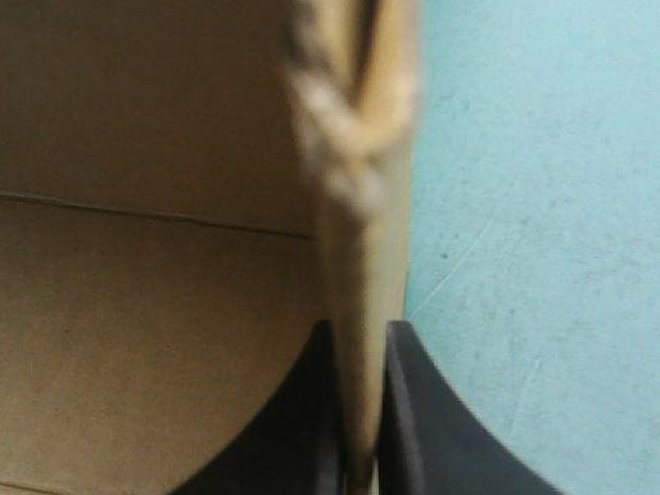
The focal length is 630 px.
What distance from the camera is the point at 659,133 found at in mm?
249

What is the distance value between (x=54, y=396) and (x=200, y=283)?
0.197 ft

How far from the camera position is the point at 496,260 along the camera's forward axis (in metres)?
0.235

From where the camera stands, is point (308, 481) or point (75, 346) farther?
point (75, 346)

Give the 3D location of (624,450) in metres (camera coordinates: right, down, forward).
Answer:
(0.094, 0.064, 0.206)

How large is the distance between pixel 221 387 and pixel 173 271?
0.046 metres

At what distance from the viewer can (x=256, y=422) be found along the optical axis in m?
0.086

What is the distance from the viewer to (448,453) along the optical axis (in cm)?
7.8

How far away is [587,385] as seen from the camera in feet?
0.706

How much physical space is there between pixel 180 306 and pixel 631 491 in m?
0.159

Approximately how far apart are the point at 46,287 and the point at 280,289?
0.086 meters

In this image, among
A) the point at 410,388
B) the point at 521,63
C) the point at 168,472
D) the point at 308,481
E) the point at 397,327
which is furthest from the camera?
the point at 521,63

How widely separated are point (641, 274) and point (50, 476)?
0.212 metres

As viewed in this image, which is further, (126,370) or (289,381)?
(126,370)

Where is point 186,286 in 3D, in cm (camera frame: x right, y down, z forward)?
(-5.2, 1.4, 23.4)

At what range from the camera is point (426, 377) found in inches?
3.84

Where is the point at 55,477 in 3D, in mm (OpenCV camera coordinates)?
(-88, 74, 217)

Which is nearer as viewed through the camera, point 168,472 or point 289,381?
point 289,381

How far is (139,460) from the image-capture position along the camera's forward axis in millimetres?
215

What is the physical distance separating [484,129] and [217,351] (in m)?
0.137

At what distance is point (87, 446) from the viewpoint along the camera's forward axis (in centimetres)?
21.9

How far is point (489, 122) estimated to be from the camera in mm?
260

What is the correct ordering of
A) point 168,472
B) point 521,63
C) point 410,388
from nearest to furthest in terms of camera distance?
1. point 410,388
2. point 168,472
3. point 521,63
